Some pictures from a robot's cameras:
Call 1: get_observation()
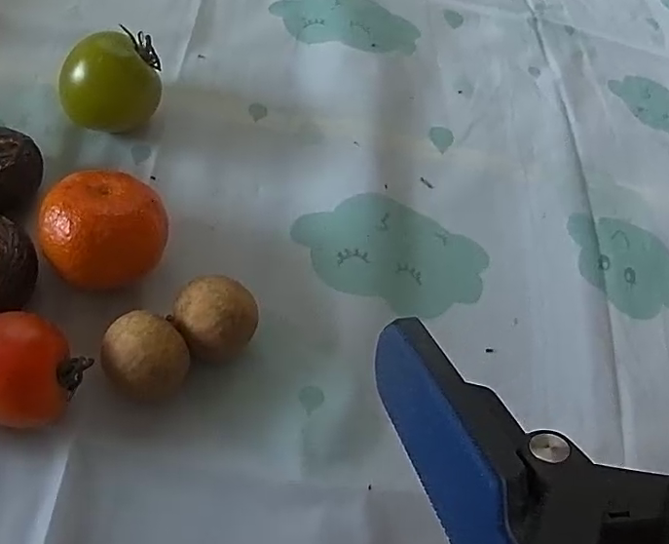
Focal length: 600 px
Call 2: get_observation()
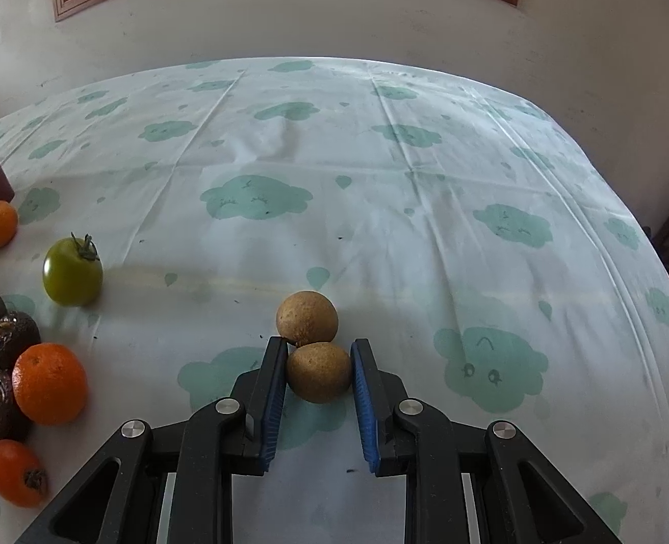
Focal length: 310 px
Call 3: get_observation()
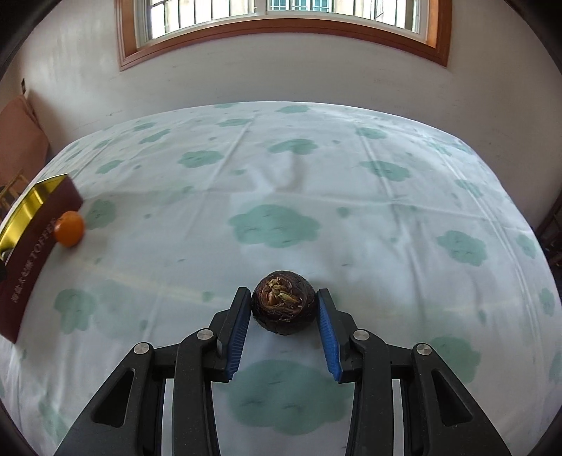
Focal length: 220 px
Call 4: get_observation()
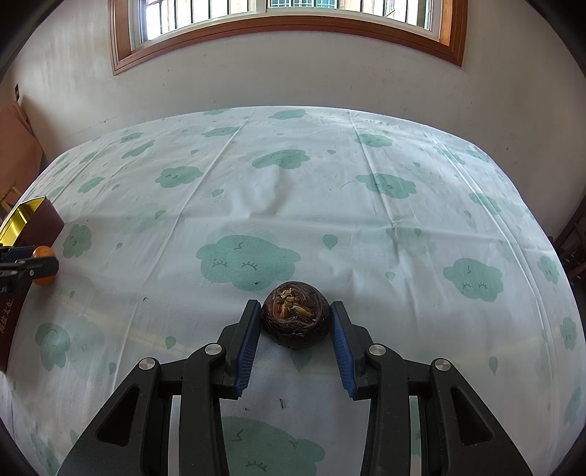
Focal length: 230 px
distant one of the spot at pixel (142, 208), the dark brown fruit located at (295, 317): spot at pixel (142, 208)
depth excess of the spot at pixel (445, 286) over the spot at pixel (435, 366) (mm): 75
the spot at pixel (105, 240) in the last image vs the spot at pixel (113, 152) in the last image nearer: spot at pixel (105, 240) in the last image
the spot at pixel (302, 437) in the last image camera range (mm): 78
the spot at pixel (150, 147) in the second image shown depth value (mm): 230
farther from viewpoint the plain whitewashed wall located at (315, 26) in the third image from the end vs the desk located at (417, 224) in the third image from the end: plain whitewashed wall
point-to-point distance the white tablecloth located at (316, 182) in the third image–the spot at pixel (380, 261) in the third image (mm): 102
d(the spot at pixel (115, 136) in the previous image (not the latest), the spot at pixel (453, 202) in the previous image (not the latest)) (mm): 666
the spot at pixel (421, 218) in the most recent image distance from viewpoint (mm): 185
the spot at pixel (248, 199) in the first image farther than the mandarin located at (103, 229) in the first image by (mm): 51
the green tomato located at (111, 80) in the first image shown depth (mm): 184
